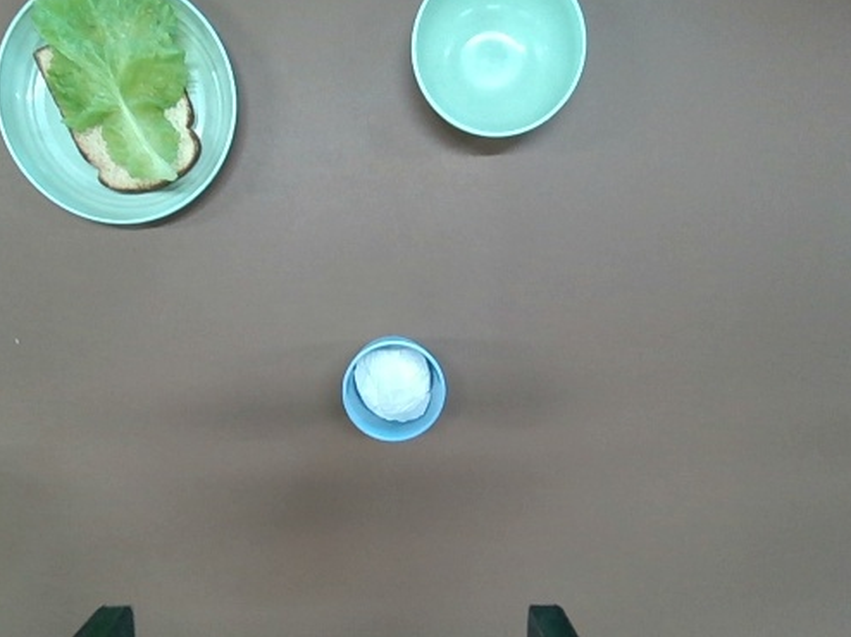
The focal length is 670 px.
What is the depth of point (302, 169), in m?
0.581
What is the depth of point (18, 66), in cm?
55.0
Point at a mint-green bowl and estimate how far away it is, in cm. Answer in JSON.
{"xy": [498, 30], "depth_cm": 54.7}
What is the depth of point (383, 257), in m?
0.594
